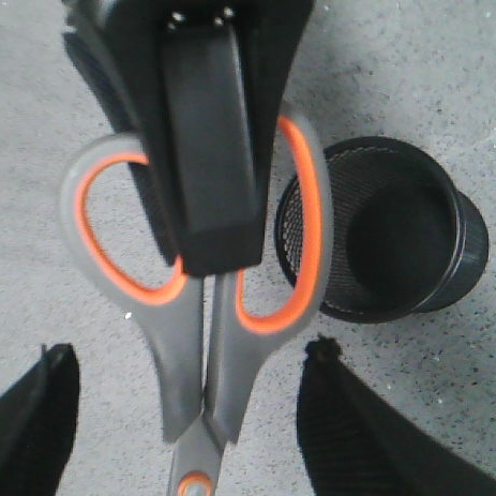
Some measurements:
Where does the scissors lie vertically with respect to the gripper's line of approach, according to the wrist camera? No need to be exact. Down by 2 cm
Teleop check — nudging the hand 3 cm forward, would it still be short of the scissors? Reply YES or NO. NO
